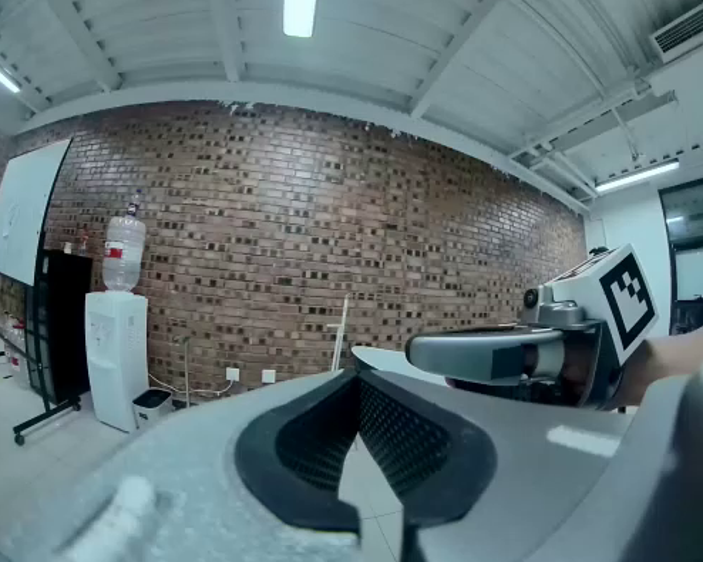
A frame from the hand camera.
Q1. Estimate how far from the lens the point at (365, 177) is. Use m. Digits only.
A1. 1.548

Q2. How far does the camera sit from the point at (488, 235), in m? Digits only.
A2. 1.845

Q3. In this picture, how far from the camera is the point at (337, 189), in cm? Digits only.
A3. 149.8

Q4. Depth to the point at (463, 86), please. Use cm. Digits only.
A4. 138.0

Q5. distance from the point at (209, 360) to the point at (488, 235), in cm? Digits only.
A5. 255.3

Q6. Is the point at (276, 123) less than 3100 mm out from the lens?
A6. Yes.

